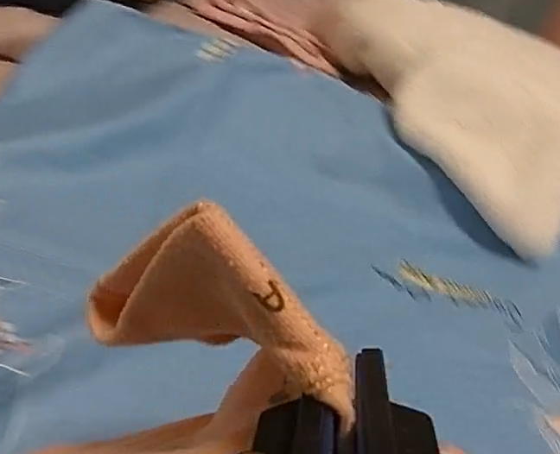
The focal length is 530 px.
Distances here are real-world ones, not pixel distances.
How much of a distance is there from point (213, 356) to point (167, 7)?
0.489m

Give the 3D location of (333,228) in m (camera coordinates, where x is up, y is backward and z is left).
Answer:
(-0.001, -0.487, -0.049)

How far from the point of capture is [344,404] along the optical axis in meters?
0.096

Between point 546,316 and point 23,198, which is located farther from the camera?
point 546,316

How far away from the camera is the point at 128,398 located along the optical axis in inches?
11.34

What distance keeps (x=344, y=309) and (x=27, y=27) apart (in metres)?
0.472

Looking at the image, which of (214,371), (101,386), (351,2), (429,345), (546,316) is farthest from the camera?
(351,2)

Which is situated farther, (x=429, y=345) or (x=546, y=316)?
(x=546, y=316)

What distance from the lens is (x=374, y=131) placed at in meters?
0.563

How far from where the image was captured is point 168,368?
31.3 centimetres

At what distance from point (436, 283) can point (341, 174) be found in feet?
0.491

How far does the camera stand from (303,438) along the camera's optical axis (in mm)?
86

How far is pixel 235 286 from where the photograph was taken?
0.105 meters

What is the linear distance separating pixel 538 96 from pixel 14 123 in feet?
1.825

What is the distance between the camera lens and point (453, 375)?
396 mm

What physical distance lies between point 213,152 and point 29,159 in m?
0.176

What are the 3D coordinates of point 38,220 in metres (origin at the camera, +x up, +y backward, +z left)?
(0.005, -0.378, 0.186)

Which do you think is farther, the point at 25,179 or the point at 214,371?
the point at 25,179

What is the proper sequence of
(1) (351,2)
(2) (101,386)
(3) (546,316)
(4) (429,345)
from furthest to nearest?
(1) (351,2) → (3) (546,316) → (4) (429,345) → (2) (101,386)

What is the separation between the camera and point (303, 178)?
1.725ft

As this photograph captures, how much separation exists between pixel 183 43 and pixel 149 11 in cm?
9.0

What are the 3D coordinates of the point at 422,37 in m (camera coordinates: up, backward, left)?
(0.229, -0.592, -0.165)

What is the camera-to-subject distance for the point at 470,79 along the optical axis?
55.8 centimetres
